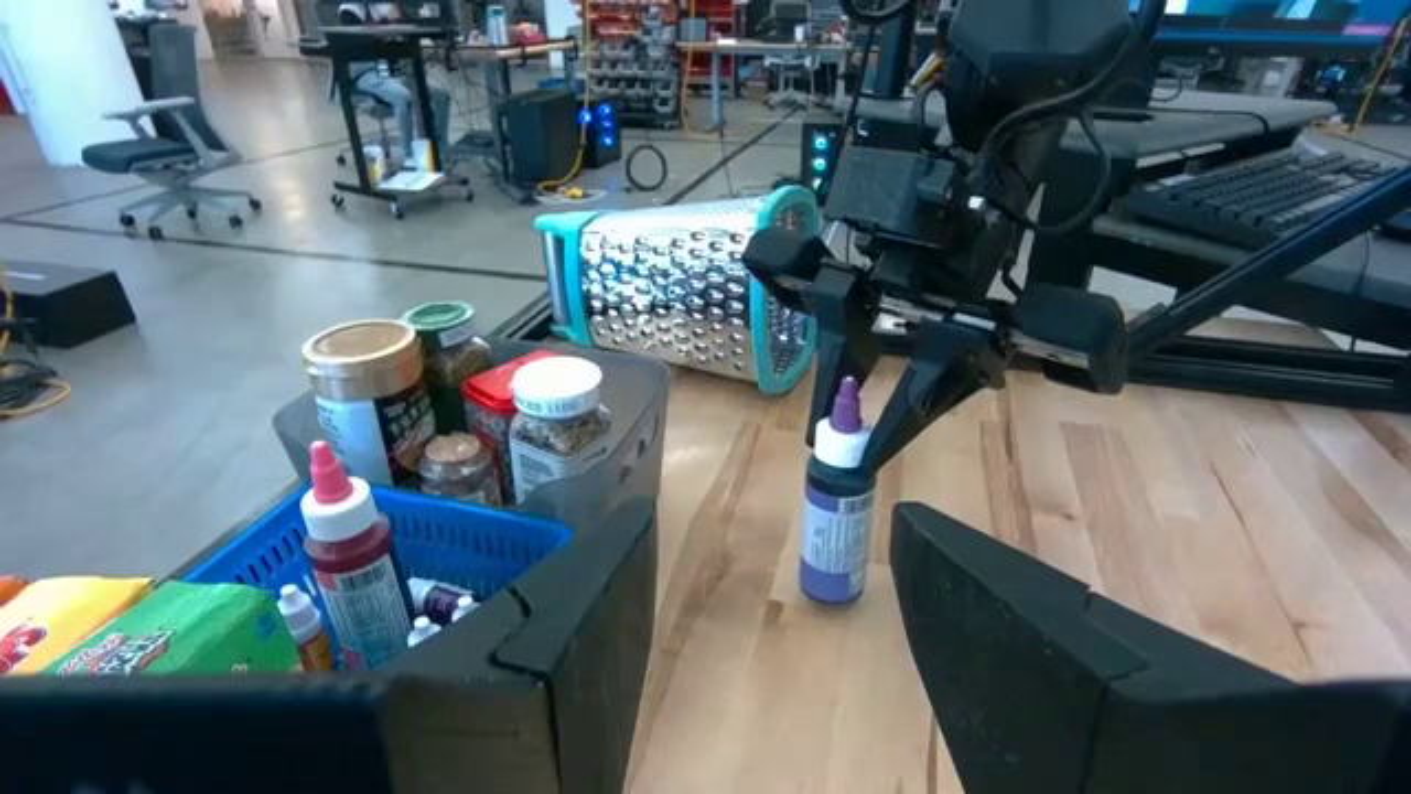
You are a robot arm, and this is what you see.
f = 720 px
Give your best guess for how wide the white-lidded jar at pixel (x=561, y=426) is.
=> My estimate is 4.9 centimeters.
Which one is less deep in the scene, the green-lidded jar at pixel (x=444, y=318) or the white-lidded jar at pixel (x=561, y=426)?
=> It's the white-lidded jar.
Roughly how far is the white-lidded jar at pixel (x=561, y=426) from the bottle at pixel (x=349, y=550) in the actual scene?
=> 10.9 centimeters or so.
